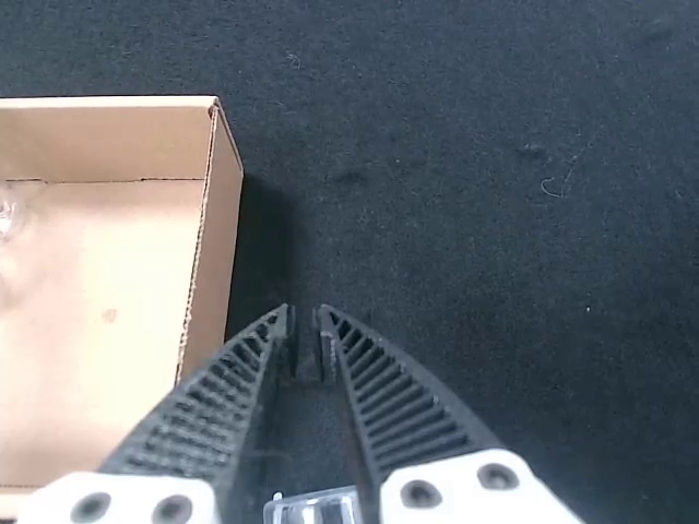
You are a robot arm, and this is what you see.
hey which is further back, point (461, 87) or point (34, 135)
point (461, 87)
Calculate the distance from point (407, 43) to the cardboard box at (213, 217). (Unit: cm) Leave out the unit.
15.8
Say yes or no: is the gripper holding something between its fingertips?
No, nothing is between them.
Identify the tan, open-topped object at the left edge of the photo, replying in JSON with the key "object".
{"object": "cardboard box"}
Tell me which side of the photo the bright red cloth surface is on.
The cloth is black, not red; it covers most of the background.
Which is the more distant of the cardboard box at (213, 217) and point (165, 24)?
point (165, 24)
